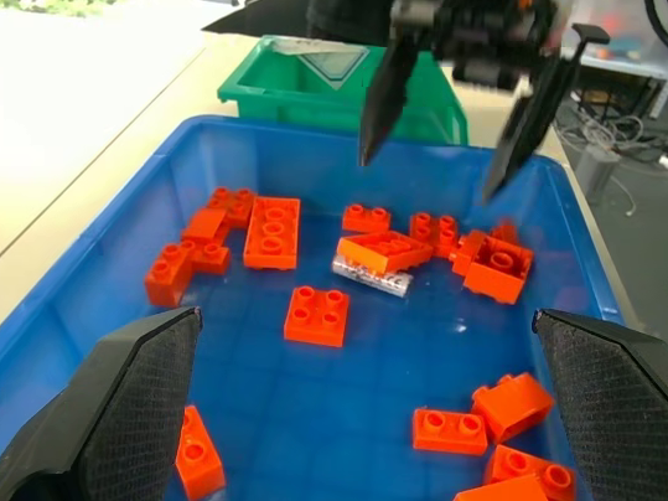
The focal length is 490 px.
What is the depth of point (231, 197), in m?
0.33
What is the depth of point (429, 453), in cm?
21.1
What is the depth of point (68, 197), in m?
0.34
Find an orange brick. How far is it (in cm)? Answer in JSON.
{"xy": [386, 248], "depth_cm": 27.6}
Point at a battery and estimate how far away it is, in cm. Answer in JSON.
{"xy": [369, 277], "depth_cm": 27.7}
